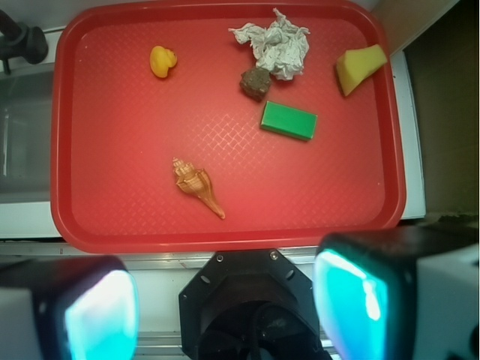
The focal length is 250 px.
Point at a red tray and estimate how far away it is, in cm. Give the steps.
Location: (82, 225)
Endpoints: (51, 129), (396, 118)
Size in pixels = √((396 - 51)² + (129 - 118)²) = 345 px
Physical size ≈ 40.2 cm
Depth = focal length · physical size / size in pixels = 250 · 40.2 / 345 = 29.1 cm
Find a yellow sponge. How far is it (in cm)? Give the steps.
Location: (358, 67)
Endpoints: (338, 80), (379, 45)
Size in pixels = √((379 - 338)² + (80 - 45)²) = 54 px
Physical size ≈ 6.5 cm
Depth = focal length · physical size / size in pixels = 250 · 6.5 / 54 = 30.1 cm
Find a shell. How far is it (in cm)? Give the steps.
Location: (196, 185)
Endpoints: (194, 195), (208, 175)
Size in pixels = √((208 - 194)² + (195 - 175)²) = 24 px
Physical size ≈ 2.7 cm
Depth = focal length · physical size / size in pixels = 250 · 2.7 / 24 = 28.1 cm
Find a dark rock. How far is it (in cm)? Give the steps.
Location: (256, 82)
Endpoints: (248, 96), (261, 68)
Size in pixels = √((261 - 248)² + (96 - 68)²) = 31 px
Physical size ≈ 3.3 cm
Depth = focal length · physical size / size in pixels = 250 · 3.3 / 31 = 26.6 cm
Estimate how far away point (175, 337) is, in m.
0.274
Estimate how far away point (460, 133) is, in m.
0.244
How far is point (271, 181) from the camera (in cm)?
28.8
